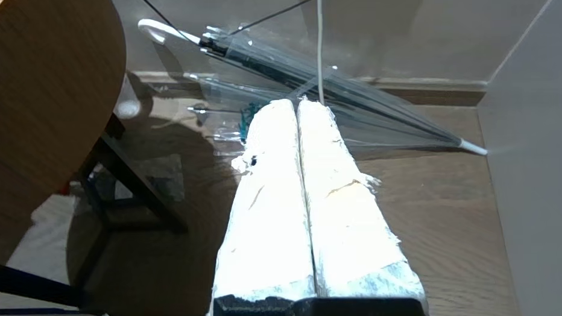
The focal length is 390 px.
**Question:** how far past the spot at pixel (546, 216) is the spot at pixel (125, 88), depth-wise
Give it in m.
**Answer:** 0.23 m behind.

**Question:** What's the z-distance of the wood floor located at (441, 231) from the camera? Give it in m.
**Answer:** It's 0.78 m away.

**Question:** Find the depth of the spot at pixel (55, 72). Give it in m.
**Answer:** Roughly 0.28 m from the viewpoint.

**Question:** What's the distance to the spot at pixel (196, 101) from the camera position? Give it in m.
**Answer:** Close to 0.90 m.

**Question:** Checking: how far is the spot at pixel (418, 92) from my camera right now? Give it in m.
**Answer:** I'd say 0.86 m.

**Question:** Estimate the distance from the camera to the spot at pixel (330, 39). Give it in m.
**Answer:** Close to 0.73 m.

